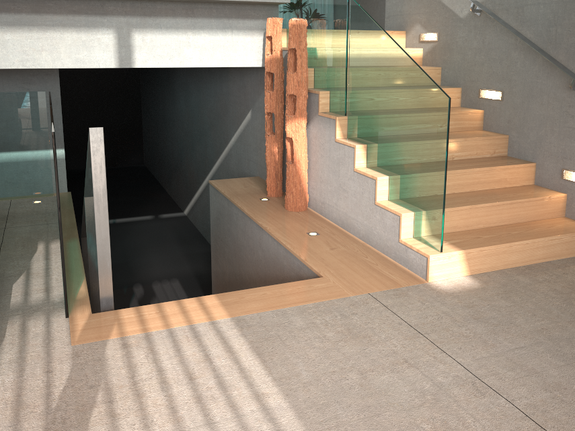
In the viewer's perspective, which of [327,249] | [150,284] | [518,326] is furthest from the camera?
[150,284]

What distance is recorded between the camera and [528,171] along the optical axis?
454 centimetres

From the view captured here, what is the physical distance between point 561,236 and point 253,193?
284cm

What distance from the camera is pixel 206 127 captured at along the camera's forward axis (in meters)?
8.48

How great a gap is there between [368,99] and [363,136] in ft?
0.92

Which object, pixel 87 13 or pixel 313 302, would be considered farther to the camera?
pixel 87 13

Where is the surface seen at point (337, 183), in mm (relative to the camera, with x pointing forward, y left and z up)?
(4665, -392, 255)

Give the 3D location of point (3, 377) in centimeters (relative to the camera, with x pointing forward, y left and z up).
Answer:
(265, 121, -69)

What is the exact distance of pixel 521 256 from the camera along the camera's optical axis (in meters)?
3.85

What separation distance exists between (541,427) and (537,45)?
3.11 m

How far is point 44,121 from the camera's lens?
543 cm

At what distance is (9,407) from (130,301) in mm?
4618

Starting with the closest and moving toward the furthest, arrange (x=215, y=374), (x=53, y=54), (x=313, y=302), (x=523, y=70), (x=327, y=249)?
1. (x=215, y=374)
2. (x=313, y=302)
3. (x=327, y=249)
4. (x=523, y=70)
5. (x=53, y=54)

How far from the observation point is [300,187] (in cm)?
507

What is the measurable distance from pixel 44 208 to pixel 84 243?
1.73ft

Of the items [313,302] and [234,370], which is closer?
[234,370]

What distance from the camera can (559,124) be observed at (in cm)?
429

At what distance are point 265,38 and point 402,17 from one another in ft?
5.13

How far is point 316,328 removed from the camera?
3.06 meters

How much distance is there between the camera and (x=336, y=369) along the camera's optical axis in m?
2.69

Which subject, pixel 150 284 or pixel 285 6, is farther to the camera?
pixel 150 284

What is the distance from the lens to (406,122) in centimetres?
380

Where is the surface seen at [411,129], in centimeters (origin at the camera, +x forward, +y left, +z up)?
(375, -80, 55)
